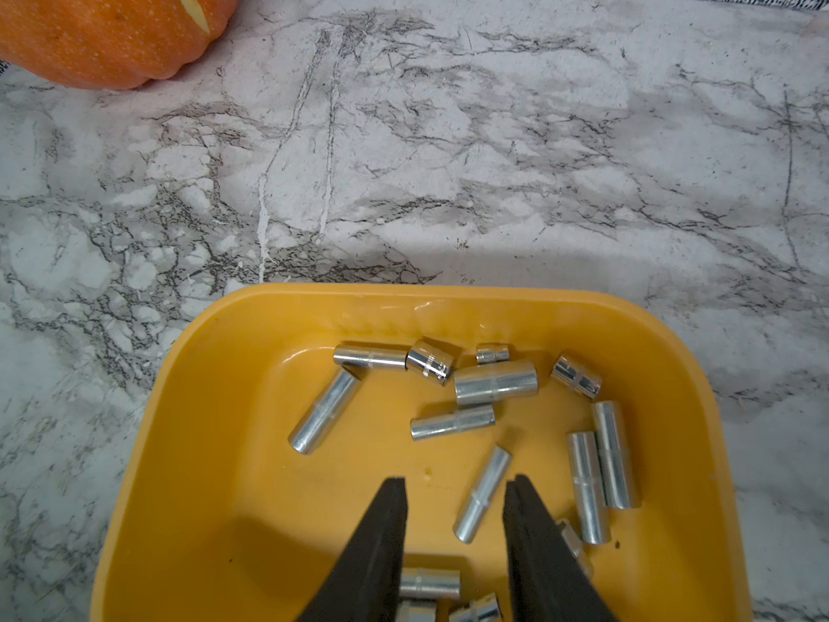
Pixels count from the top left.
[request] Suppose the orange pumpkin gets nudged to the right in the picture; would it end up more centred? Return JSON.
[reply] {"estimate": "yes"}
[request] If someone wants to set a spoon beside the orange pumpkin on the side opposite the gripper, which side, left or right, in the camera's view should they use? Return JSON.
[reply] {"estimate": "left"}
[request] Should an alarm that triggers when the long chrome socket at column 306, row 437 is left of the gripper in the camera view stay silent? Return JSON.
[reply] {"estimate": "no"}
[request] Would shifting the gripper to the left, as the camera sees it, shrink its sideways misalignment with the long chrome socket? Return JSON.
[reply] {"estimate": "yes"}
